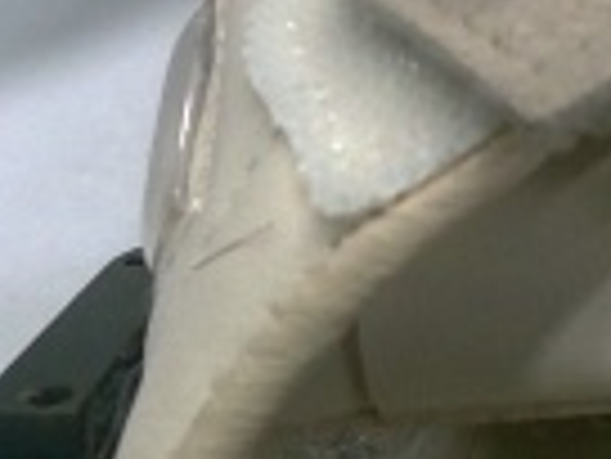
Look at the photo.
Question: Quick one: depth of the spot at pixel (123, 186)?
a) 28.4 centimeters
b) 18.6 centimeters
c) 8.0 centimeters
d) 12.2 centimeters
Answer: d) 12.2 centimeters

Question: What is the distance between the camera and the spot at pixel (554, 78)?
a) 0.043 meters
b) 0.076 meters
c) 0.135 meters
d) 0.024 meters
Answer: a) 0.043 meters

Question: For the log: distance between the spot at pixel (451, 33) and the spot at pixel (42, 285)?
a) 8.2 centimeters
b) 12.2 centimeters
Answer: a) 8.2 centimeters

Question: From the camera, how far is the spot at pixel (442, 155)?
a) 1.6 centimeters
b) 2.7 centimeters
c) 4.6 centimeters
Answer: c) 4.6 centimeters

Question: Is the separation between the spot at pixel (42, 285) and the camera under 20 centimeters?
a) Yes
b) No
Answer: a) Yes

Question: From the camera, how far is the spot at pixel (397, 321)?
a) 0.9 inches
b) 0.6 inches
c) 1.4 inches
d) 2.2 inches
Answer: d) 2.2 inches

